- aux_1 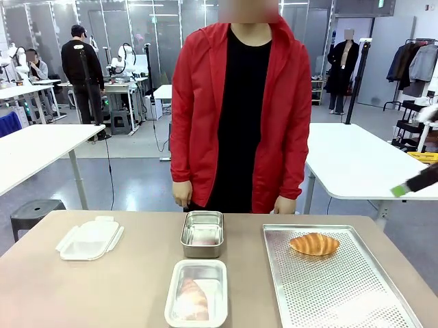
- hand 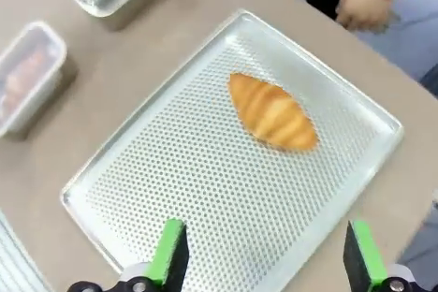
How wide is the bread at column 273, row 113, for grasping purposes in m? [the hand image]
0.070 m

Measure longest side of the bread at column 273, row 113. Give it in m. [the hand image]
0.145 m

